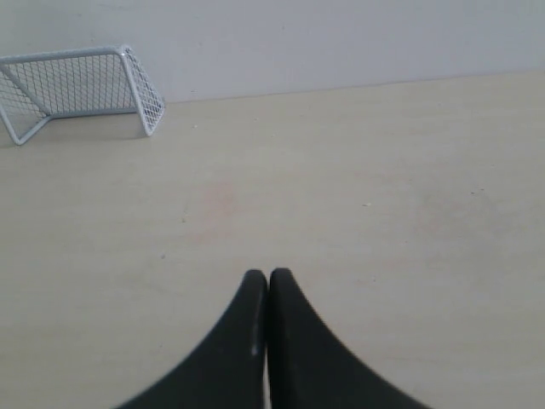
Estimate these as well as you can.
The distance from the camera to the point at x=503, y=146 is 48.1 centimeters.
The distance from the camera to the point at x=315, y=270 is 35.8 centimeters.
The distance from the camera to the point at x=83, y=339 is 32.8 centimeters.
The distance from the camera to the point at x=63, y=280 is 38.2 centimeters.
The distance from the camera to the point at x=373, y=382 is 6.7 centimeters.
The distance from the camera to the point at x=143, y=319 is 33.6 centimeters.
